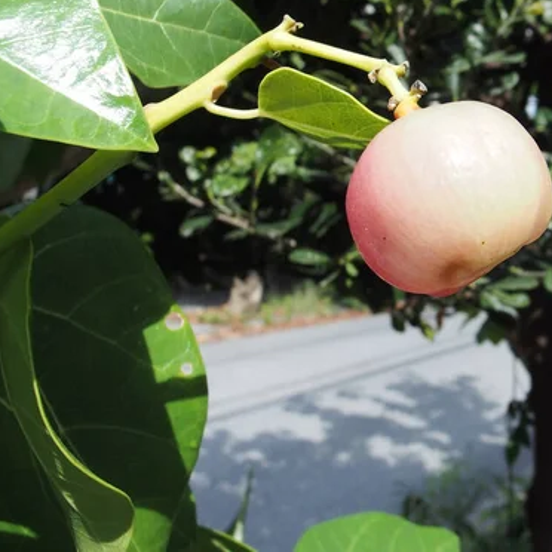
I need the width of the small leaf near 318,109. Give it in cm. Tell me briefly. The small leaf near 318,109: about 1.0 centimeters.
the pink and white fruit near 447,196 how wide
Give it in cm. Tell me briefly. Approximately 3.5 centimeters.
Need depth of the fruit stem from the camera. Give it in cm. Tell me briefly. The fruit stem sits about 21.6 centimeters away.
